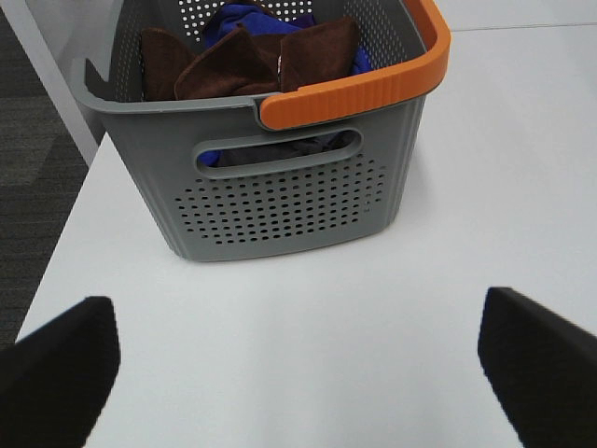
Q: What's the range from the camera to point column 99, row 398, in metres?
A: Its depth is about 0.110 metres.
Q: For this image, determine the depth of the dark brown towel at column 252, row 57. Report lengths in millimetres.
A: Roughly 478 millimetres.
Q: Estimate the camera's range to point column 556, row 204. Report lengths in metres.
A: 0.460 metres or so.
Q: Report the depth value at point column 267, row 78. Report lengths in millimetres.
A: 496 millimetres, roughly.
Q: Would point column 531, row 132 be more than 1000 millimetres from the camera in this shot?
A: no
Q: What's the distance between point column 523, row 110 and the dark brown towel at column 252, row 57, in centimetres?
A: I'd say 33.2 centimetres.
